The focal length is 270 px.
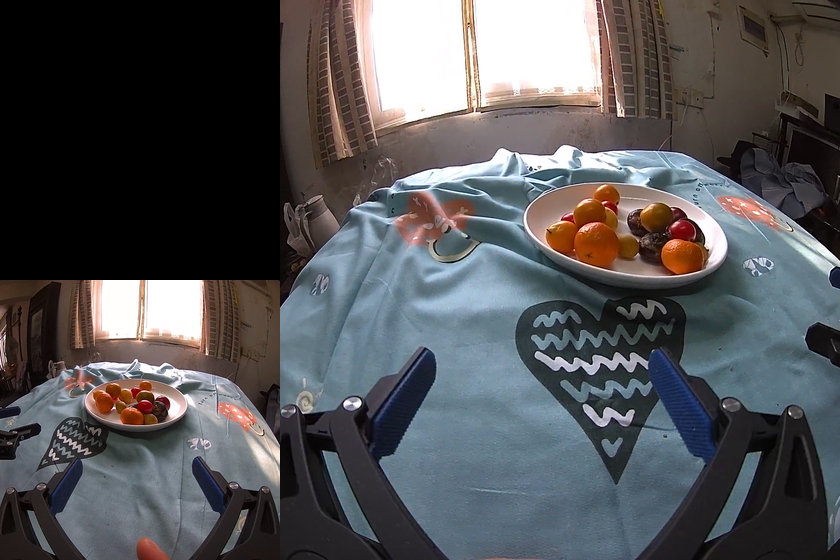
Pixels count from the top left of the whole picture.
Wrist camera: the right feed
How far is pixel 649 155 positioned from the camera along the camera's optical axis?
65.2 centimetres

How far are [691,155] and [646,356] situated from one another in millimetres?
1303

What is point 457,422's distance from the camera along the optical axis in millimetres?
151

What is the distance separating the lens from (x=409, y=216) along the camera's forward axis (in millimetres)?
343

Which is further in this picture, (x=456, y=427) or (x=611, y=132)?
(x=611, y=132)

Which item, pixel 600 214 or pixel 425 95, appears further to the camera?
pixel 425 95

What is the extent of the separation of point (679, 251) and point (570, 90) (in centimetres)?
103.1

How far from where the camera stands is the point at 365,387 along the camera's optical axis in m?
0.159

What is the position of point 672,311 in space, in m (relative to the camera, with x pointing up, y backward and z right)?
(-0.027, -0.211, 0.096)

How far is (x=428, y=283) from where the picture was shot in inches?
9.96

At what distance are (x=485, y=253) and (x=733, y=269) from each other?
0.993 feet

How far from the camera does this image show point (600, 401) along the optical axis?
16.9 centimetres

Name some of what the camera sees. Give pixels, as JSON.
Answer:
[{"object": "plate", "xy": [705, 276]}]

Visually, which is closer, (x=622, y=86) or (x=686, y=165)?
(x=686, y=165)

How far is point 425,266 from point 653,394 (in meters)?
0.262

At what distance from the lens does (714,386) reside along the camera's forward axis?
0.168 meters

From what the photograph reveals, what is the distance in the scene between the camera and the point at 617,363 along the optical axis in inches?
7.66

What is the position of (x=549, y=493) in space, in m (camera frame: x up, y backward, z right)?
(-0.124, -0.117, -0.003)
